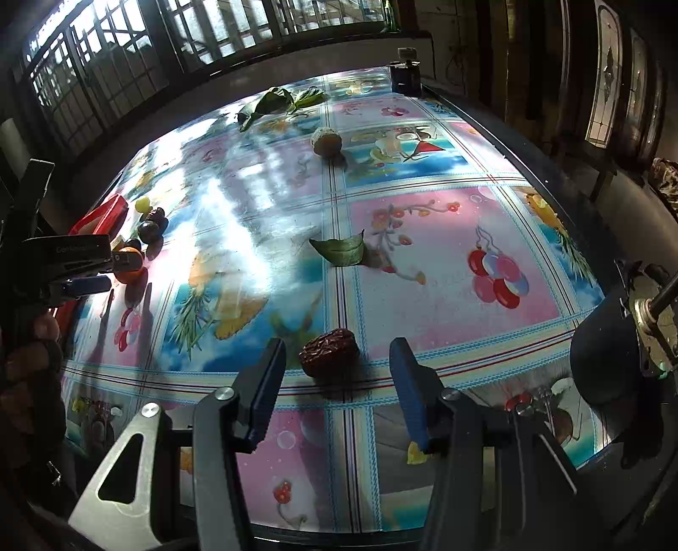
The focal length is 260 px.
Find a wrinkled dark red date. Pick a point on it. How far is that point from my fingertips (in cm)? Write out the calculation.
Where the fingertips would meet: at (338, 351), depth: about 12.9 cm
Wrinkled dark red date: at (333, 352), depth: about 11.4 cm
Forward = object depth - fingertip depth = 11.4 - 12.9 = -1.5 cm
Right of the fingertips: about -0.2 cm
Down from the fingertips: about -0.4 cm
Distance = sqrt(forward^2 + right^2 + down^2) = sqrt((-1.5)^2 + (-0.2)^2 + (-0.4)^2) = 1.6 cm
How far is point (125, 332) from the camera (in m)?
0.17
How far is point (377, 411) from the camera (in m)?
0.11
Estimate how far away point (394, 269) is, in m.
0.16
